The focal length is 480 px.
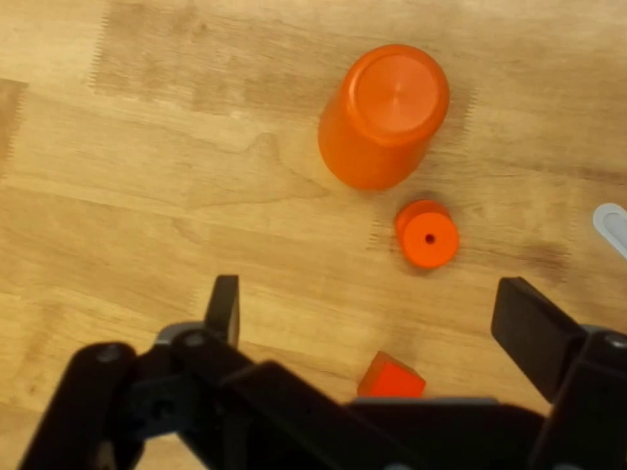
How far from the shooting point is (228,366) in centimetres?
10.2

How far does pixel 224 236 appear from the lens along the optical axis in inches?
13.10

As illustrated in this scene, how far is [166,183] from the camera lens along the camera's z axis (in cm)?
33.4

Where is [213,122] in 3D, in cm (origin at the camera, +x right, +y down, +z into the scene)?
(-7.2, -8.0, 33.7)

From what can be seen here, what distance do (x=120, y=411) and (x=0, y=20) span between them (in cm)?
36.9

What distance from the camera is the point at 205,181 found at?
1.098 ft

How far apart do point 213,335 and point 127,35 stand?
30.3 cm

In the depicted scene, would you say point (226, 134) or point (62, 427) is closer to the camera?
point (62, 427)

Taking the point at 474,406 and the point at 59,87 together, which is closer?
the point at 474,406

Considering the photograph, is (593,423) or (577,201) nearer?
(593,423)

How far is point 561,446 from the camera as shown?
0.077 m

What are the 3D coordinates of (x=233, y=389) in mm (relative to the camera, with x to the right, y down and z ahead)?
(-15, 29, 90)

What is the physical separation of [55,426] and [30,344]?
29.0cm

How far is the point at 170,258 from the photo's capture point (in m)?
0.331

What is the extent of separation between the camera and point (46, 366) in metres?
0.324

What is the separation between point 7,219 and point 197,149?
0.146 meters

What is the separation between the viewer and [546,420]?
0.084 m
